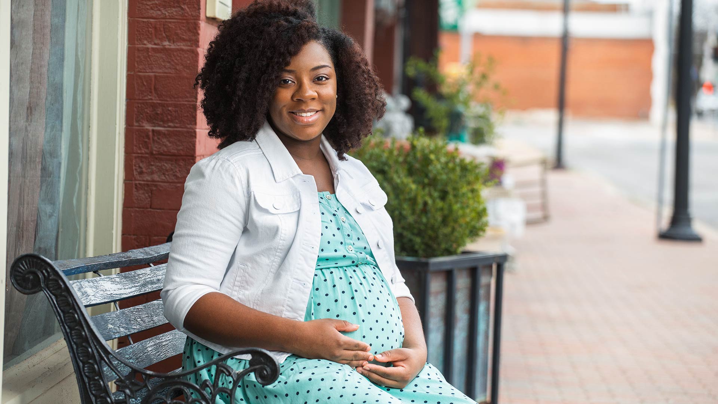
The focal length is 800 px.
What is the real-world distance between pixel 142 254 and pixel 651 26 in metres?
45.2

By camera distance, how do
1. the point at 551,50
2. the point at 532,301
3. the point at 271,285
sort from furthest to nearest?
the point at 551,50 → the point at 532,301 → the point at 271,285

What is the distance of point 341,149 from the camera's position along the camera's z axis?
2.40 meters

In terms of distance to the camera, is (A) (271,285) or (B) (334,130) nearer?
(A) (271,285)

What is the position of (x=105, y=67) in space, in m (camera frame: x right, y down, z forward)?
(-0.91, -0.48, 2.85)

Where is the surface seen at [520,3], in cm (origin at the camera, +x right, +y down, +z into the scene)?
(915, -1125, 4519)

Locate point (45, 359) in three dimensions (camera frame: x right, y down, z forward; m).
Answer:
(-0.99, 0.50, 2.52)

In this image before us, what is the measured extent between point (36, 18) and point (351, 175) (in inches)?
40.9

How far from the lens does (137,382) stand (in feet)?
6.17

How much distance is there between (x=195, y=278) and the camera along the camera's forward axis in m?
1.90

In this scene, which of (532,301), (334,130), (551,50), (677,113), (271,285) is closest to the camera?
(271,285)

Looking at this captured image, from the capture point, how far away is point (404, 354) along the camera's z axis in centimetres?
212

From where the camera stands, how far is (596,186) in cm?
1545

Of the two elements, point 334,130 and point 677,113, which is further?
point 677,113

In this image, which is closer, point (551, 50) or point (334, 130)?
point (334, 130)

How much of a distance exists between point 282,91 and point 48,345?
1.23 meters

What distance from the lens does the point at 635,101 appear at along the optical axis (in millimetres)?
43969

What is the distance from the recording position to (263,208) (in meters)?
2.00

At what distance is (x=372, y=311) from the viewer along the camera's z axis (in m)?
2.11

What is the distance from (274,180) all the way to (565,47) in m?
16.8

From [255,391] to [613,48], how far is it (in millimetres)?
45106

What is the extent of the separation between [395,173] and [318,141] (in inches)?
54.2

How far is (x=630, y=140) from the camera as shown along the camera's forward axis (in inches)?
1175
